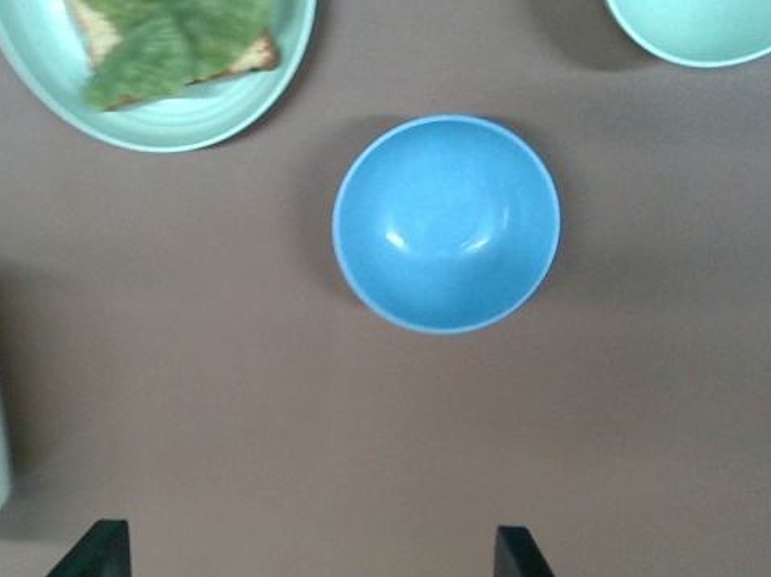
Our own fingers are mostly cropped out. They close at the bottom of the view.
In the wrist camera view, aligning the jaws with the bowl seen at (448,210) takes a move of 7.4cm right and 11.6cm up.
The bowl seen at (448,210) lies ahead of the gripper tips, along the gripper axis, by 25.8cm.
